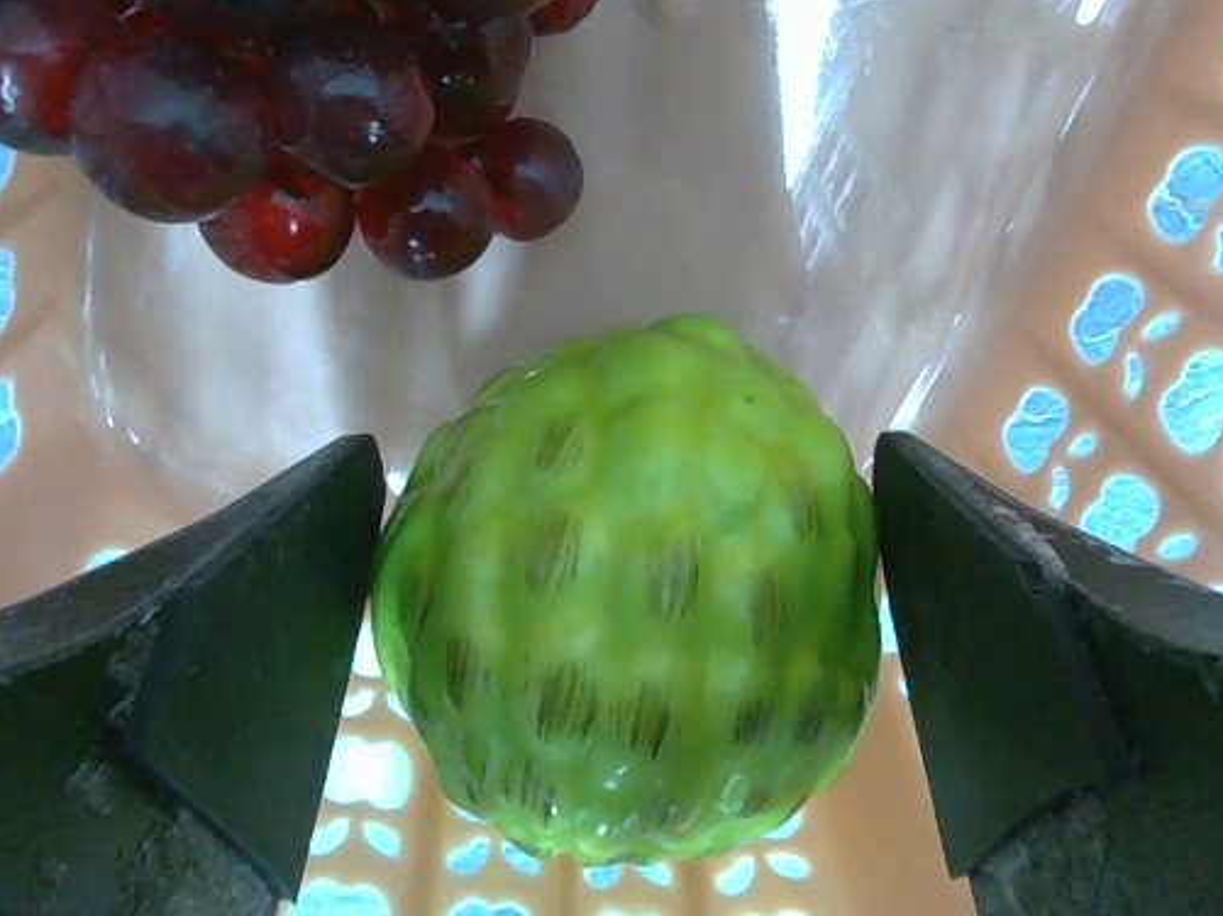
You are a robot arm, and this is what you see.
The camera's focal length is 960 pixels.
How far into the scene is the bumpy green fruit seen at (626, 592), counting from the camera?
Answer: 11.0 centimeters
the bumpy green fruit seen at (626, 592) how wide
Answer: 6.7 centimeters
